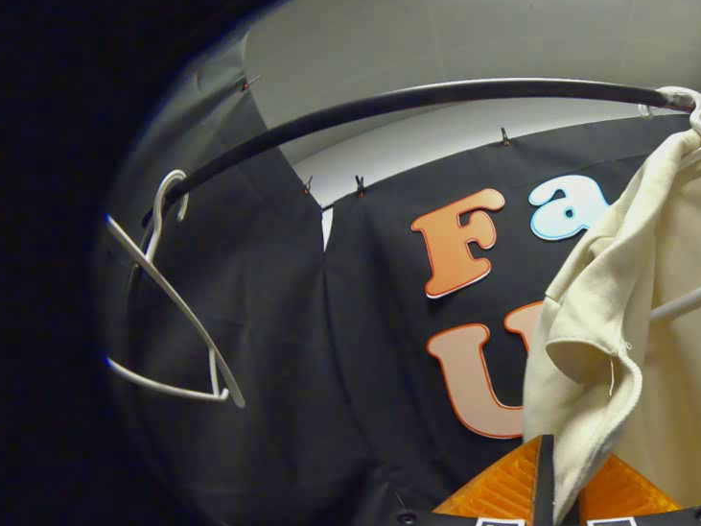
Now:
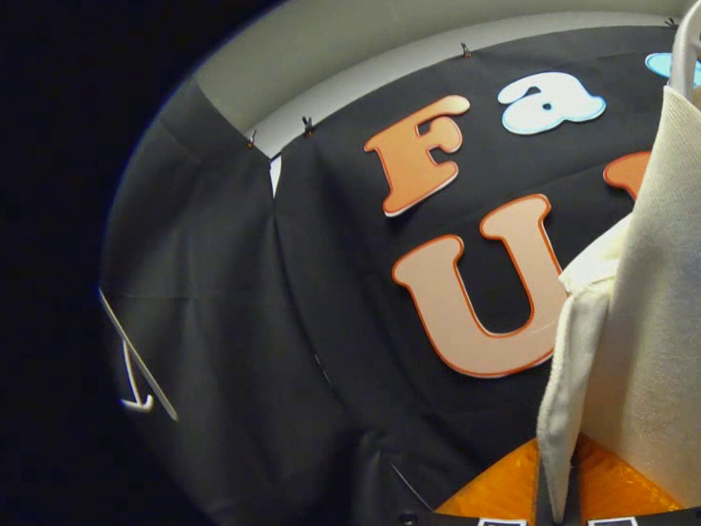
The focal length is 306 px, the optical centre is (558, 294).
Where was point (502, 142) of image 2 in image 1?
[530, 245]
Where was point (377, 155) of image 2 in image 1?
[422, 237]
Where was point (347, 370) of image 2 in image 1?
[374, 414]
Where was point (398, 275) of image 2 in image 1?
[431, 348]
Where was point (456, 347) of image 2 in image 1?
[473, 413]
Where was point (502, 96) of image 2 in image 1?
[533, 197]
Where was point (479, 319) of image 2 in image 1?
[495, 394]
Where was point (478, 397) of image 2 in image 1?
[484, 452]
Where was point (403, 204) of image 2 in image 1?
[442, 290]
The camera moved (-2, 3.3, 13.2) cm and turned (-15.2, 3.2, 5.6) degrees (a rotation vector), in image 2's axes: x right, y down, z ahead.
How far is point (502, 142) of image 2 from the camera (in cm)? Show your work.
In image 1: (530, 245)
Lens distortion: too large to triangulate
Depth ≈ 55.1 cm
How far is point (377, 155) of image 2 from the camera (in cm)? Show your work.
In image 1: (422, 237)
Lens distortion: too large to triangulate
Depth ≈ 57.4 cm
